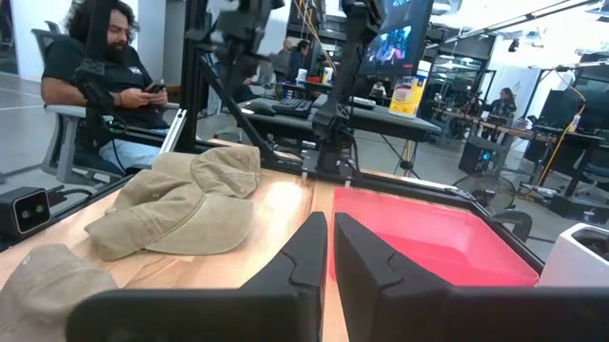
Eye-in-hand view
farther from lens, point column 377, row 125 or the seated person at column 127, row 74 = seated person at column 127, row 74
camera range to point column 154, row 229 (centimetres) = 37.8
point column 115, row 27 depth (centimetres) = 151.9
point column 402, row 102 range from camera (centimetres) = 118.3
distant one of point column 135, row 30, point column 145, row 180 = point column 135, row 30
Distance (point column 402, row 102, point column 288, row 190) (centimetres) = 73.2
